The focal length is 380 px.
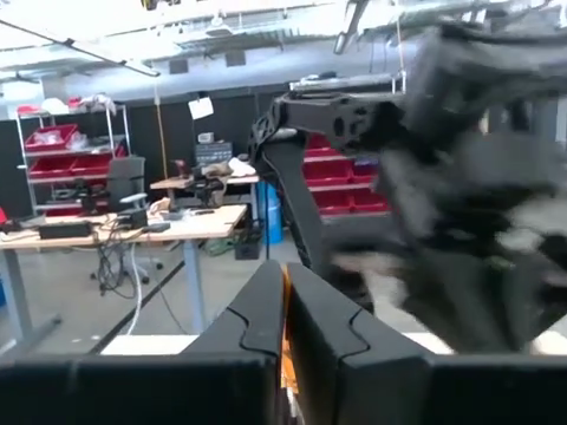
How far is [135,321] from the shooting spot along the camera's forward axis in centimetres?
261.3

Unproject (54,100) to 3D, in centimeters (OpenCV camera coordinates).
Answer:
(-277.1, -135.5, 438.5)

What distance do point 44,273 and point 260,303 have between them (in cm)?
438.7

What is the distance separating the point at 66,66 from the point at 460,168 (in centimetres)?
532.9

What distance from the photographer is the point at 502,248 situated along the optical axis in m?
0.242

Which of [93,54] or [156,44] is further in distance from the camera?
[156,44]

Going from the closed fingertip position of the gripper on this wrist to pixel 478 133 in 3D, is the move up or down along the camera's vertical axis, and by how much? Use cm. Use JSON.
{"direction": "up", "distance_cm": 6.6}

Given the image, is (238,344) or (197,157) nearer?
(238,344)

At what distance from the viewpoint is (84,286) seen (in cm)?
329.9

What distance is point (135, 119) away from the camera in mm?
4560

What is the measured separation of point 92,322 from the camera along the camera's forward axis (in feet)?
8.515

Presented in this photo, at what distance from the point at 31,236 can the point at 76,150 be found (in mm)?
2827

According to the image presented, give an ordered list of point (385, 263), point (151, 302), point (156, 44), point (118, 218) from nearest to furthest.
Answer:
point (385, 263), point (118, 218), point (151, 302), point (156, 44)

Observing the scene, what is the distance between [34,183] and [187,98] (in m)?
2.138

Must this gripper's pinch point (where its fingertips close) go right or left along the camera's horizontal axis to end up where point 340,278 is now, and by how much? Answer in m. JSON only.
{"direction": "right", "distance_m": 0.036}

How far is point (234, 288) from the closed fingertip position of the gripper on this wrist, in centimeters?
310.4

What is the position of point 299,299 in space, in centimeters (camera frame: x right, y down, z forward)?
(0.3, 1.9, 8.3)

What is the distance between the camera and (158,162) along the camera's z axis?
4623 mm

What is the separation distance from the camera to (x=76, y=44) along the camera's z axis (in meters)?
3.895

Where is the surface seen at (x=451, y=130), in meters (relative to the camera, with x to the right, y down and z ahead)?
(0.104, -0.051, 0.247)

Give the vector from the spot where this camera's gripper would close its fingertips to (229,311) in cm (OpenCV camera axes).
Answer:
(-1.1, -0.1, -3.6)

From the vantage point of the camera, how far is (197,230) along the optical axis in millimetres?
1855

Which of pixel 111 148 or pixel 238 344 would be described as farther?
pixel 111 148

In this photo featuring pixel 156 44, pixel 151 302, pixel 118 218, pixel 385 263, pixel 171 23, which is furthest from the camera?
pixel 156 44

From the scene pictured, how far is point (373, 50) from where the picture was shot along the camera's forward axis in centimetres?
473.8

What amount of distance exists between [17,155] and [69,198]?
2.917 ft

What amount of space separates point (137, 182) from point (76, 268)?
1.253 meters
